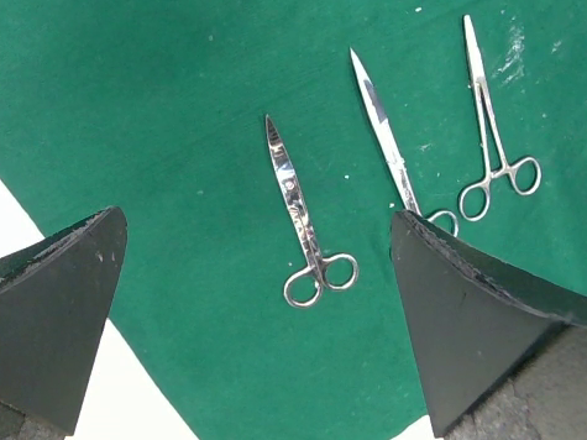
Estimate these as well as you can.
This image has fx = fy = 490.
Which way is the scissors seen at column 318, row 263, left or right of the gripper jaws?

Right!

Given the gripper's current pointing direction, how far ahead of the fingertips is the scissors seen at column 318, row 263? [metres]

Approx. 0.067 m.

